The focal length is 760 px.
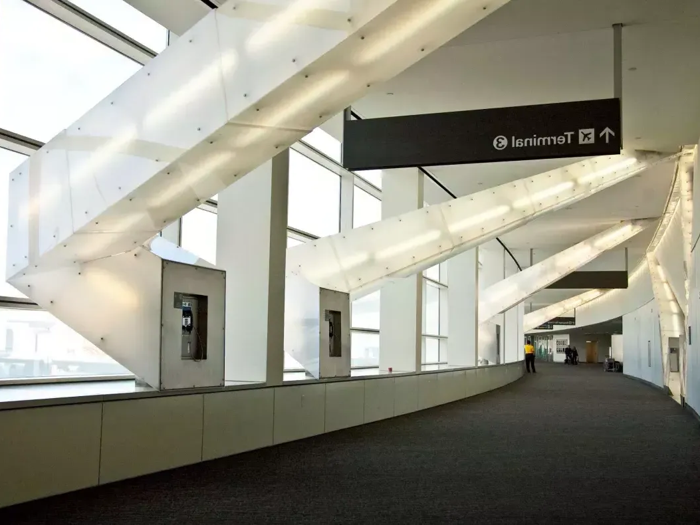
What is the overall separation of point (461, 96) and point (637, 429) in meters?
6.22

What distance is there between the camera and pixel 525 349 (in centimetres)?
4282

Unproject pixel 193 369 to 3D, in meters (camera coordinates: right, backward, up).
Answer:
(-1.67, -8.13, -1.14)

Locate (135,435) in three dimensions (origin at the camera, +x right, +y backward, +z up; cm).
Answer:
(-200, -712, -162)

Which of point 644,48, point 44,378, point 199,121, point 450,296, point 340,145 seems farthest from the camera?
point 450,296

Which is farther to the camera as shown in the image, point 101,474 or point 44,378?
point 44,378

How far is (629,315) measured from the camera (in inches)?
1587

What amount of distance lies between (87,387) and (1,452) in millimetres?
2014

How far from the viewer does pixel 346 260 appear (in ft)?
41.9

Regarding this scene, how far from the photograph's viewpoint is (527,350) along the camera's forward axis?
4163 cm

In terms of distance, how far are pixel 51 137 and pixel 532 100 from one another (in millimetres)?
7609

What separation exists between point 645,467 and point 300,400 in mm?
4370

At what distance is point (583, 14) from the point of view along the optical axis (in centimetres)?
911

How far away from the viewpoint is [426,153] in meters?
8.14

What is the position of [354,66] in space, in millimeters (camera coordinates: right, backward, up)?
(38, -6285, 1619)

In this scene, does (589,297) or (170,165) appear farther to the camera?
(589,297)

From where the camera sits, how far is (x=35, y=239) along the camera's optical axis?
678cm

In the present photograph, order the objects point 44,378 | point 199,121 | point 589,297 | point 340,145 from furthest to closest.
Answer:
point 589,297
point 340,145
point 44,378
point 199,121

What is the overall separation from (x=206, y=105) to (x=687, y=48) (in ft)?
23.8

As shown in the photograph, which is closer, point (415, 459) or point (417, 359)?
point (415, 459)

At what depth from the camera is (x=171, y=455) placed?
764 centimetres

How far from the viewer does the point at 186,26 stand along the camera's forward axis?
31.5 ft

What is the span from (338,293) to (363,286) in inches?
59.3
